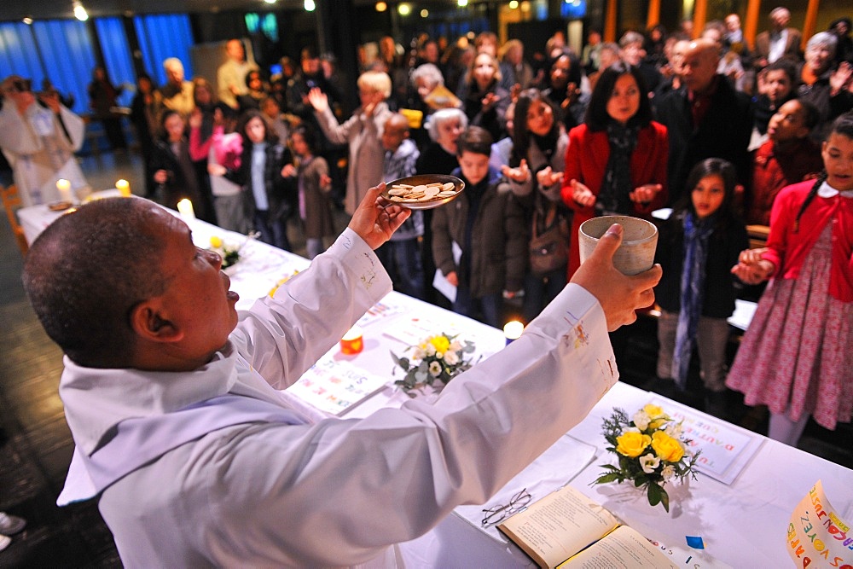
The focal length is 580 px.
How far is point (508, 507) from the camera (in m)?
1.44
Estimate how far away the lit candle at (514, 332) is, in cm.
178.4
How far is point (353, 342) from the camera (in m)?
2.22
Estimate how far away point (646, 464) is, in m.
1.44
